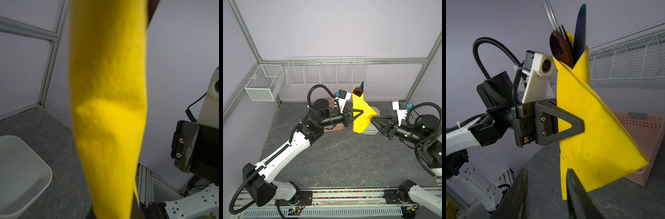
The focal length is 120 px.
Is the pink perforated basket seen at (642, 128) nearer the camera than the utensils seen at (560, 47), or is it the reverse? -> The utensils
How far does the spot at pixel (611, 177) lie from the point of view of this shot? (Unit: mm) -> 130mm
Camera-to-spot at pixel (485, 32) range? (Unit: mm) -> 629mm
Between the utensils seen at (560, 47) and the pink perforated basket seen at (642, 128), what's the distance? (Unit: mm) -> 656mm
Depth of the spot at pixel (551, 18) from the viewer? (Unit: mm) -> 774mm
